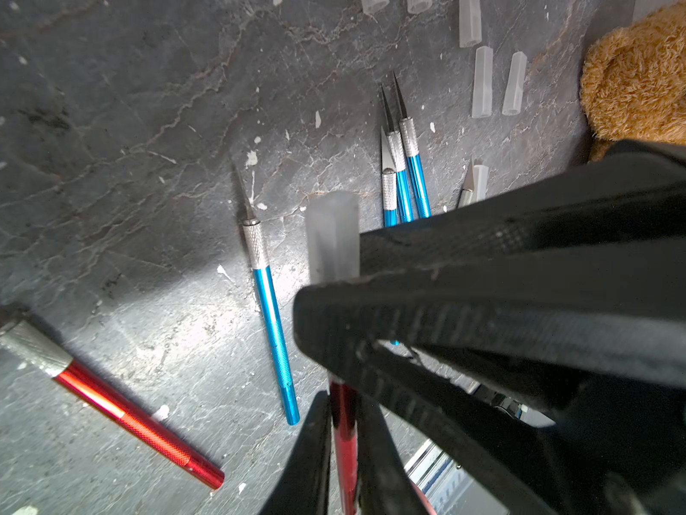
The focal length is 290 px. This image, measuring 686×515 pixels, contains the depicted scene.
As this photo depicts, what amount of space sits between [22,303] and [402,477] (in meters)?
0.124

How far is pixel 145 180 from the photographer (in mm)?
103

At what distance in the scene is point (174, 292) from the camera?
11.9 cm

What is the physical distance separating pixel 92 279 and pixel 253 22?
107 millimetres

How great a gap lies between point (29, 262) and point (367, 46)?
0.510ft

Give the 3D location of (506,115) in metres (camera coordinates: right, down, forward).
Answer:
(0.128, -0.105, 0.222)

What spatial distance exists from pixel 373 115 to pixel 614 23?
13.75 inches

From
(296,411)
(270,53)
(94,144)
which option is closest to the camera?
(94,144)

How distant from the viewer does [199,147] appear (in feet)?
0.360

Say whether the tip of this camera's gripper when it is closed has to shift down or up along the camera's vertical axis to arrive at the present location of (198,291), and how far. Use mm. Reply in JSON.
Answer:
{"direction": "up", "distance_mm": 34}

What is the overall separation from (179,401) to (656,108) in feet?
1.417

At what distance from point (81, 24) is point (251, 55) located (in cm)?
5.1

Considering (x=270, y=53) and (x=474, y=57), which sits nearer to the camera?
(x=270, y=53)

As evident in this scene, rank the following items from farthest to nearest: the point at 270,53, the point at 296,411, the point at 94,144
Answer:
the point at 296,411 → the point at 270,53 → the point at 94,144

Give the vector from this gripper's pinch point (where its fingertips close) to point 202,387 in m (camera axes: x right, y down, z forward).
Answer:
(-0.066, 0.009, 0.039)

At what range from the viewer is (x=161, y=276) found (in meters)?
0.114

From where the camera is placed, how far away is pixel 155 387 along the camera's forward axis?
0.408 feet

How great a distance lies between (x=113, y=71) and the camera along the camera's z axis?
9.1cm

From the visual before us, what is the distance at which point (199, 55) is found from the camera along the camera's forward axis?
10.2 cm

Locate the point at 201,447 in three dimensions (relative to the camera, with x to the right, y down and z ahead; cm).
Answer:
(-6.9, 8.6, 14.5)

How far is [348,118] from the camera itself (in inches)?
5.62

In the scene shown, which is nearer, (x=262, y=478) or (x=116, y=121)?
(x=116, y=121)

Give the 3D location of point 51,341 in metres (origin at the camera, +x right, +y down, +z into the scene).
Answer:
(-0.098, 0.026, 0.099)

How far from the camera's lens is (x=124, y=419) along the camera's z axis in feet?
0.379

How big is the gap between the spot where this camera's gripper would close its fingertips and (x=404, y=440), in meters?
0.199

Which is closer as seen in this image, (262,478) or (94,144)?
(94,144)

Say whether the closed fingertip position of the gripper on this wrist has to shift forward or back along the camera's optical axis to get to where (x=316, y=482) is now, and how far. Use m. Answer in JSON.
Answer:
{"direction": "back", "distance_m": 0.034}
